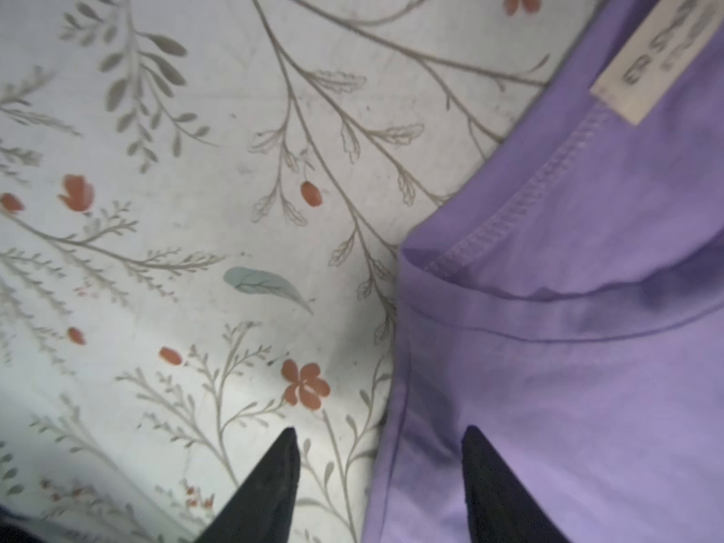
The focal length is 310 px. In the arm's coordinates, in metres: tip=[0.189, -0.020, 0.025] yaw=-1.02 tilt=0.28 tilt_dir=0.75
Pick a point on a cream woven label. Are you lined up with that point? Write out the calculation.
Cream woven label: pixel (681, 23)
Spot straight below the gripper: (378, 408)
Gap right in the image ≈ 0.083 m
Gap up in the image ≈ 0.114 m
Image right, in the arm's axes = (cos(yaw), sin(yaw)) = (cos(-1.02), sin(-1.02)) = (0.523, -0.852)
Image up, in the arm's axes = (-sin(yaw), cos(yaw)) = (0.852, 0.523)
Move = gap right × image right + gap up × image up = 0.083 × (0.523, -0.852) + 0.114 × (0.852, 0.523) = (0.141, -0.011) m
Goal = tip + move = (0.189, -0.020) + (0.141, -0.011) = (0.330, -0.031) m
Distance to move = √(0.141² + (-0.011)²) = 0.141 m
Lined up (within 0.02 m)? 0.141 ≥ 0.02, so no
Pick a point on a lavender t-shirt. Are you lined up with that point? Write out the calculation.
Lavender t-shirt: pixel (606, 283)
Spot straight below the gripper: (378, 408)
Gap right in the image ≈ 0.072 m
Gap up in the image ≈ 0.045 m
Image right, in the arm's axes = (cos(yaw), sin(yaw)) = (cos(-1.02), sin(-1.02)) = (0.523, -0.852)
Image up, in the arm's axes = (-sin(yaw), cos(yaw)) = (0.852, 0.523)
Move = gap right × image right + gap up × image up = 0.072 × (0.523, -0.852) + 0.045 × (0.852, 0.523) = (0.076, -0.038) m
Goal = tip + move = (0.189, -0.020) + (0.076, -0.038) = (0.265, -0.058) m
Distance to move = √(0.076² + (-0.038)²) = 0.085 m
Lined up (within 0.02 m)? 0.085 ≥ 0.02, so no
